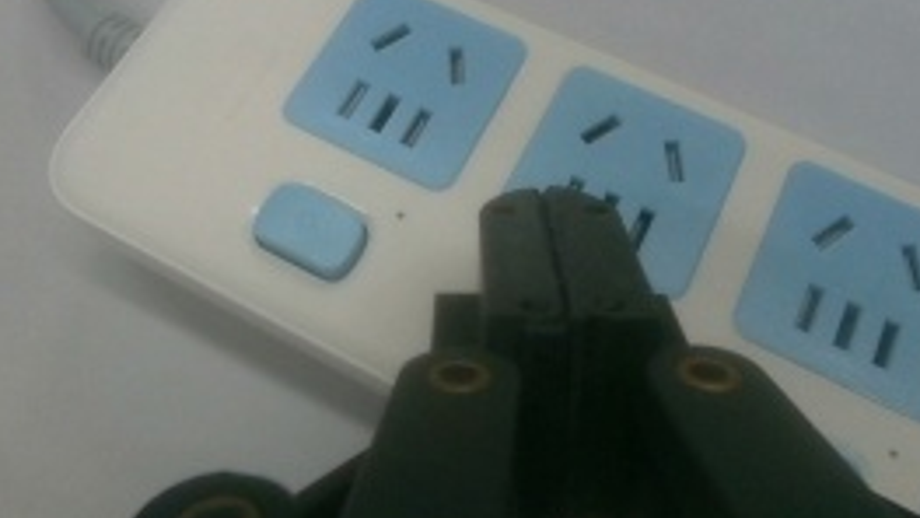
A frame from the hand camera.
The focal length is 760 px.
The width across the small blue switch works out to 1.2 cm.
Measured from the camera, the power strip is 13.4 cm away.
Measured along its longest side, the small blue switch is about 1.8 cm.
